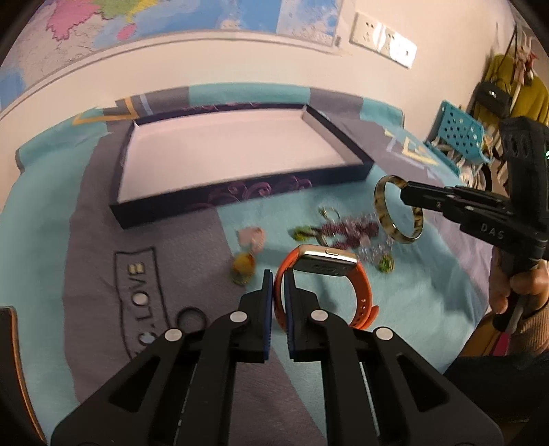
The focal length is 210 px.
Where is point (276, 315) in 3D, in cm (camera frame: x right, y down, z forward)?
(0.0, 5.6, 11.6)

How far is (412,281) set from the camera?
0.18 meters

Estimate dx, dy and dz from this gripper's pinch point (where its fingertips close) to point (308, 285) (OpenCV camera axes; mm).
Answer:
(26, 17, 31)

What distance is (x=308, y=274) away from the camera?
0.17 m

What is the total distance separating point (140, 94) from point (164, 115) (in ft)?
0.34

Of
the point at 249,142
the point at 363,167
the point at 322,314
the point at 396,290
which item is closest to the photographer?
the point at 322,314

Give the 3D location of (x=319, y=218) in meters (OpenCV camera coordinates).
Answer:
(0.043, -0.003, 0.210)

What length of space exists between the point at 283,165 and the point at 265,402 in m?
0.24

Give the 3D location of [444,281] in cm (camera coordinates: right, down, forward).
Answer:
(19.5, 7.0, 17.9)

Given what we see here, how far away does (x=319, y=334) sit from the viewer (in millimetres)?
67

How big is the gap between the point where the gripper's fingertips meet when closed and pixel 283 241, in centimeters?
5.8

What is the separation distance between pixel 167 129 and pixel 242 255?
0.788 ft

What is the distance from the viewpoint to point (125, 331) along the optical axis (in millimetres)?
107

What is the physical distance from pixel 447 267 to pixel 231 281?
0.25m

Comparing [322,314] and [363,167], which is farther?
[363,167]

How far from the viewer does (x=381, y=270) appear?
180 millimetres

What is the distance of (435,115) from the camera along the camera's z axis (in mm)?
623

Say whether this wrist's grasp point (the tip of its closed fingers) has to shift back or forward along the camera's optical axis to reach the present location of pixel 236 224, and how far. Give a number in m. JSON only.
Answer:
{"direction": "forward", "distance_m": 0.058}

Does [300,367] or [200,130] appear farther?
[200,130]

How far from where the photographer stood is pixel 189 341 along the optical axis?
0.208 ft

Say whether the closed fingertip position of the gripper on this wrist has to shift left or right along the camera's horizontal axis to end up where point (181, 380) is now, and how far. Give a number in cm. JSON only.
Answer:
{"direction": "left", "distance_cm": 3.0}

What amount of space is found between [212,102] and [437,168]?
50.2 cm

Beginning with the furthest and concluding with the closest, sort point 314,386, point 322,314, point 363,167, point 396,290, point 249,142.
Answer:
point 249,142 > point 363,167 > point 396,290 > point 314,386 > point 322,314

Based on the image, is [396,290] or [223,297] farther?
[396,290]

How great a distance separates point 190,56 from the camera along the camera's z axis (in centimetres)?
26.7

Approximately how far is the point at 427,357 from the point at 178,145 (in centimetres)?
36.9

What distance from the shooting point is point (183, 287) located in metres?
0.14
